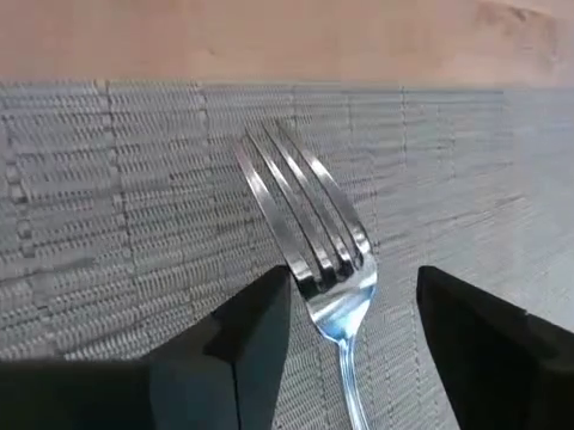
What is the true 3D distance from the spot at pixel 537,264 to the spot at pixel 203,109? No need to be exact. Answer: approx 24 centimeters
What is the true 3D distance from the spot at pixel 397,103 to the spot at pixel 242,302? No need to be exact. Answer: approx 12 centimeters
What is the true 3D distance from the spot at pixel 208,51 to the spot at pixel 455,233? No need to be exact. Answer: approx 14 centimeters
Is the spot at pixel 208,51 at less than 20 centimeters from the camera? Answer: yes
